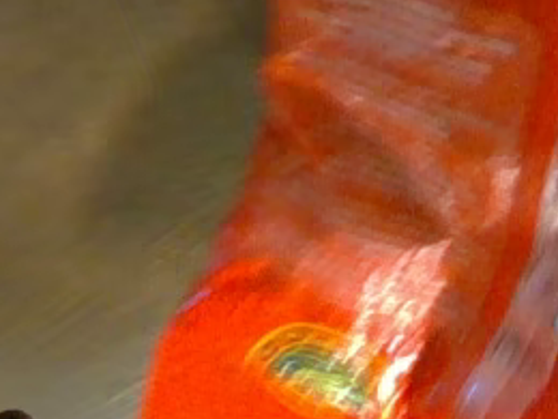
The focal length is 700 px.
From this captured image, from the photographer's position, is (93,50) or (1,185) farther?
(1,185)

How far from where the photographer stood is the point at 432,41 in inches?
3.94

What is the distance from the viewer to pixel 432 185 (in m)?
0.110

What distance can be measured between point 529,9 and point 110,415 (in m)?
0.220

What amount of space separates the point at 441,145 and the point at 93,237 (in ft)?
0.433

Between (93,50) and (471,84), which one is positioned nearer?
(471,84)

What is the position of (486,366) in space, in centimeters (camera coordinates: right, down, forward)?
(3.7, 2.8, 12.1)

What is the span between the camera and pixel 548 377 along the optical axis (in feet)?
0.366

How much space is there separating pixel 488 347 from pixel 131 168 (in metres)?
0.109

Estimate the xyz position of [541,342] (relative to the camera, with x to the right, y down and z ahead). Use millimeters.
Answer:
(43, 22, 109)

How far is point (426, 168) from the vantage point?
0.109m

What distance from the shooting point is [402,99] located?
10.6 cm

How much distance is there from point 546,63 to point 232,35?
0.082 meters

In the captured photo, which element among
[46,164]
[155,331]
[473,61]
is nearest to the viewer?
[473,61]

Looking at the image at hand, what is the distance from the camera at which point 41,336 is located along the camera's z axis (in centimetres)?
24.8

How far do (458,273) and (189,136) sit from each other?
0.280 ft

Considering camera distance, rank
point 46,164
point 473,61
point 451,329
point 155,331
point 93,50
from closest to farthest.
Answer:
point 473,61 < point 451,329 < point 93,50 < point 46,164 < point 155,331

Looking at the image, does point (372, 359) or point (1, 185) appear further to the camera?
point (1, 185)

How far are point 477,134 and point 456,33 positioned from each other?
0.050ft

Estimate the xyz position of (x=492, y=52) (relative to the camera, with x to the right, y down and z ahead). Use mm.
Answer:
(31, -22, 96)

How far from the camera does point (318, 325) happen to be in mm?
145

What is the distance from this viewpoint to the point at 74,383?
0.846 ft

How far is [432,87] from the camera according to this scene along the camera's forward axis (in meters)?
0.103
